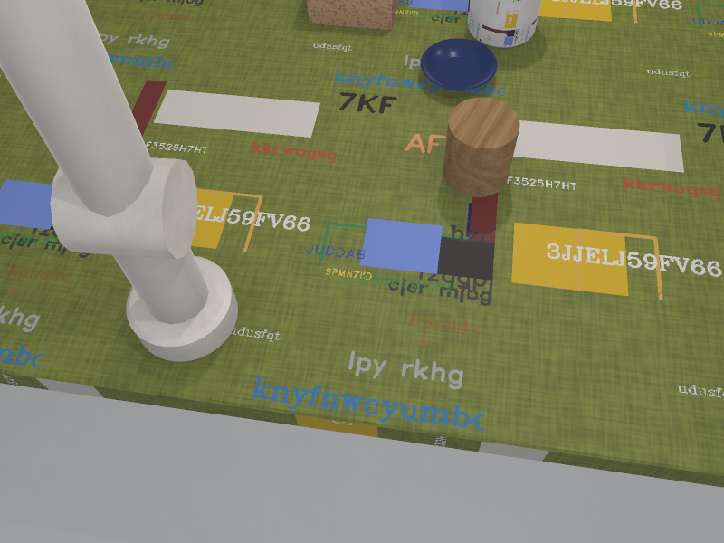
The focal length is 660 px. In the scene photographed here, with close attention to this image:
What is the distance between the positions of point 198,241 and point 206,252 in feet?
0.049

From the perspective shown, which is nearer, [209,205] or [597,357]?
[597,357]

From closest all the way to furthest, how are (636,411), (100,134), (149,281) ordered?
(100,134) < (149,281) < (636,411)

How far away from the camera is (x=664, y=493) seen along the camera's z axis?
1.361 metres

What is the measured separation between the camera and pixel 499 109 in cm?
58.2

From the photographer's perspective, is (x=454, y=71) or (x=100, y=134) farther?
(x=454, y=71)

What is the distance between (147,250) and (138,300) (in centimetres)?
12.8

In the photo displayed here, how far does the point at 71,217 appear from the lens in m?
0.401

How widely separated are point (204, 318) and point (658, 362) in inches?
14.01

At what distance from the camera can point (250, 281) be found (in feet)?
1.878

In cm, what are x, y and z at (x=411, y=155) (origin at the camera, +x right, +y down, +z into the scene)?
(4.8, -11.3, 64.3)

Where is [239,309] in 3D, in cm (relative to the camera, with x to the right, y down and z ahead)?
(-10.3, 3.2, 55.8)

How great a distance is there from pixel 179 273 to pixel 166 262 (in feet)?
0.067

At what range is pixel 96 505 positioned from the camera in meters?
1.388

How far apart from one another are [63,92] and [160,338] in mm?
231

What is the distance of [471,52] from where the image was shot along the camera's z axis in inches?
27.82

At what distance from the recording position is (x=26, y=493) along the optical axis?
1.406 m

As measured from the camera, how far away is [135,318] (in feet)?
1.696

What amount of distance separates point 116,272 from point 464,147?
0.321m

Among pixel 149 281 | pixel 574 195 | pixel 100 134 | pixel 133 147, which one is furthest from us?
pixel 574 195

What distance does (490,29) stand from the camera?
701 millimetres

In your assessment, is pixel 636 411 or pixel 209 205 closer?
pixel 636 411

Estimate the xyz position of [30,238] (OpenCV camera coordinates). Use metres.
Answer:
(-0.302, -0.030, 0.606)
